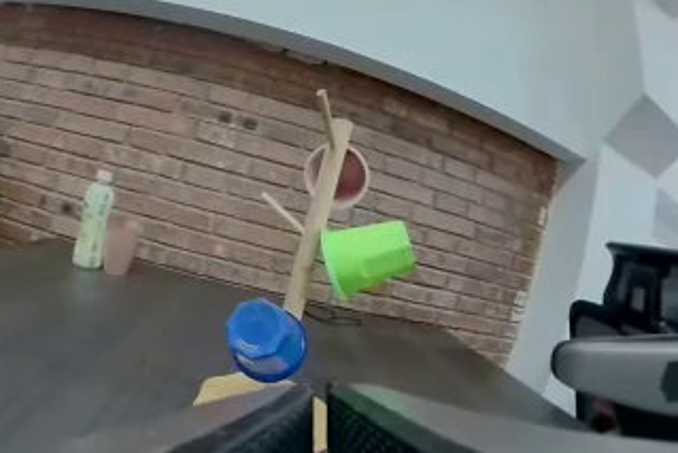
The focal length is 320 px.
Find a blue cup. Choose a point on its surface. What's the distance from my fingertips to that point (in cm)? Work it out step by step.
Where the fingertips would meet: pixel (336, 368), depth: about 11.0 cm
Blue cup: pixel (264, 337), depth: about 24.2 cm
Ahead = object depth - fingertip depth = 24.2 - 11.0 = 13.2 cm
Right of the fingertips: about -4.7 cm
Down from the fingertips: about 3.8 cm
Total distance = sqrt(ahead^2 + right^2 + down^2) = sqrt(13.2^2 + (-4.7)^2 + 3.8^2) = 14.5 cm
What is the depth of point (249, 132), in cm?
86.7
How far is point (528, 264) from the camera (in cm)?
102.6
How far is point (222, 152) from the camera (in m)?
0.858
